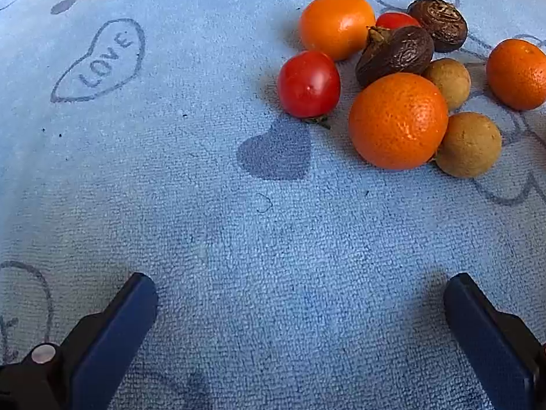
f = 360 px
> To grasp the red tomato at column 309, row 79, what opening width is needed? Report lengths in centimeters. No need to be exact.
3 cm
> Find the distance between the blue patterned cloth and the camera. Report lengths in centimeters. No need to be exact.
9 cm
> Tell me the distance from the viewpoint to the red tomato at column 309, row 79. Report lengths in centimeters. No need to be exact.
14 cm
